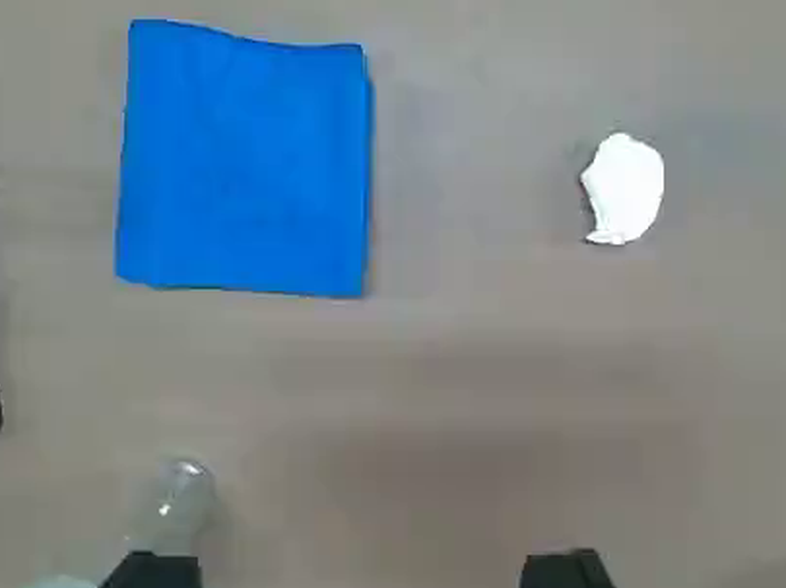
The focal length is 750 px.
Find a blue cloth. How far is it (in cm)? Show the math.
Location: (245, 132)
Edges: (238, 287), (253, 41)
Apparent size = √((253 - 238)² + (287 - 41)²) = 246 px
Real size ≈ 18.0 cm
Depth = focal length · real size / apparent size = 750 · 18.0 / 246 = 54.9 cm
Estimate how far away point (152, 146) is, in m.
0.55
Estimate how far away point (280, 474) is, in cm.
60.9
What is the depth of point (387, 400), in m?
0.60
